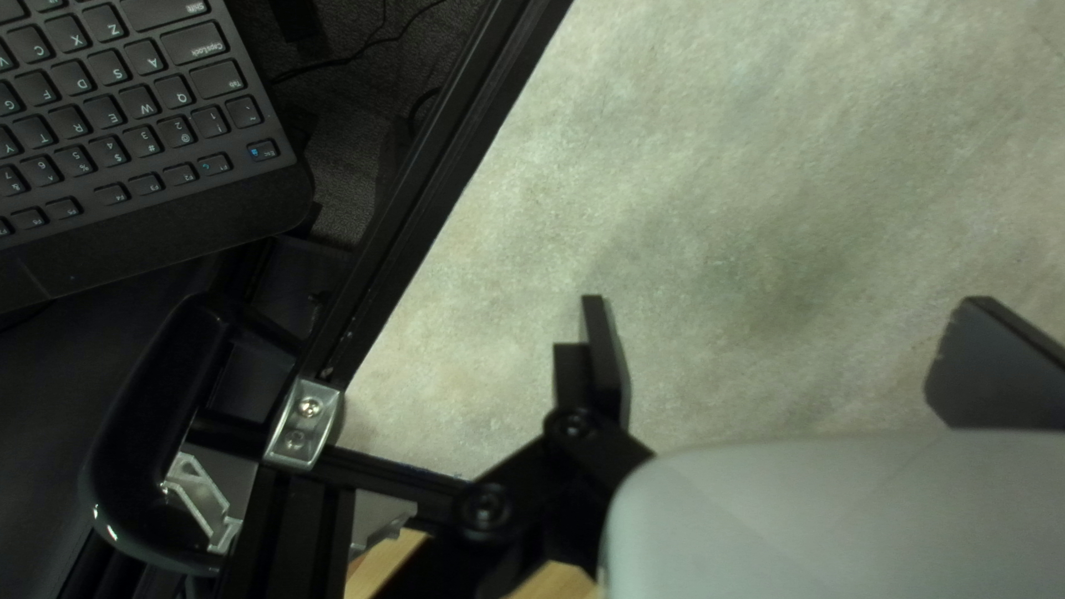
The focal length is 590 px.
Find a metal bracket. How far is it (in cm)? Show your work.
Position in the image: (301, 429)
Edges: (287, 467), (319, 383)
Apparent size = sqrt((319 - 287)^2 + (467 - 383)^2) = 90 px
Physical size: about 3.4 cm
Distance = focal length * physical size / apparent size = 590 * 3.4 / 90 = 22.3 cm
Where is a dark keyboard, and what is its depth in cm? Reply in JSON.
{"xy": [138, 117], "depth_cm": 31.6}
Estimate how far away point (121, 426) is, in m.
0.257
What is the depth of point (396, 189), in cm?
20.3
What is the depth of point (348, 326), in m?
0.229
